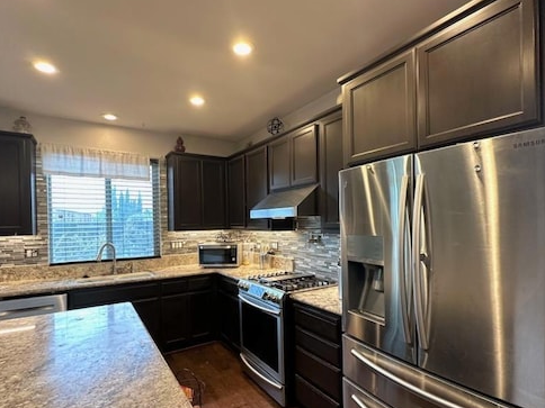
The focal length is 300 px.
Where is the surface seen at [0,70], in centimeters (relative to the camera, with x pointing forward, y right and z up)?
(247, -224, 109)

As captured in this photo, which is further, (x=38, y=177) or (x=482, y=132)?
(x=38, y=177)

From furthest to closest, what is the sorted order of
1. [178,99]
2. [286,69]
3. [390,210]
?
[178,99] > [286,69] > [390,210]

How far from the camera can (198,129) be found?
419cm

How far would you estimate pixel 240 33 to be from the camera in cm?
207

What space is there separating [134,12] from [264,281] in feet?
7.60

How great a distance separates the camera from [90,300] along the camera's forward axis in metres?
3.06

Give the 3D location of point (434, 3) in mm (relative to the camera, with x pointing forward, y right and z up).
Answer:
(1865, 956, 1180)

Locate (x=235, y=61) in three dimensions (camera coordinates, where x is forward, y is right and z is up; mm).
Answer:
(2426, -292, 1122)

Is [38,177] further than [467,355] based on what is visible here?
Yes

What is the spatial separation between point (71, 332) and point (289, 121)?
303cm

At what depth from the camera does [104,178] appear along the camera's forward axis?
3825 millimetres

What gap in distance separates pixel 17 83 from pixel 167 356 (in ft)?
10.4

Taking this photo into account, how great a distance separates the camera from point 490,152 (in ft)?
3.76

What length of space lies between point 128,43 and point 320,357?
263 centimetres

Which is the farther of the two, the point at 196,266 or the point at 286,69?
the point at 196,266

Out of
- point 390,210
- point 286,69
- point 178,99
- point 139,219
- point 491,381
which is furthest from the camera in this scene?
point 139,219

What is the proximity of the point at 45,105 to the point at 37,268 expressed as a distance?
1.83 metres

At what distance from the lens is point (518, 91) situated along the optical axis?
1175mm

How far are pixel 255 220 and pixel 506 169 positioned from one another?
2782mm

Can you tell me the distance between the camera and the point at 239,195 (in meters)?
4.06

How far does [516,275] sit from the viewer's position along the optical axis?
106 centimetres

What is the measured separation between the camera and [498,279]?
1101 mm
